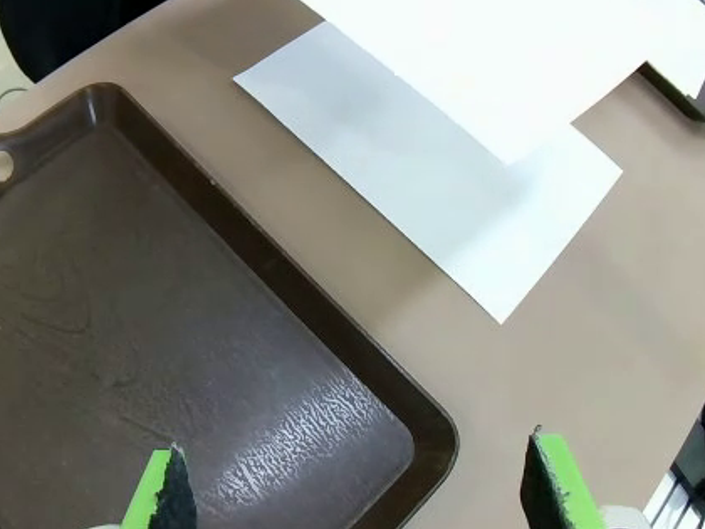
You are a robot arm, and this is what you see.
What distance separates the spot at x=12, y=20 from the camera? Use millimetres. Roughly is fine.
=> 623
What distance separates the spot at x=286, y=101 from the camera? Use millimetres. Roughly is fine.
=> 489
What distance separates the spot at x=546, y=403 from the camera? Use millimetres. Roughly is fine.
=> 430
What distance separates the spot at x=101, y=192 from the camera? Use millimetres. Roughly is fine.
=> 425
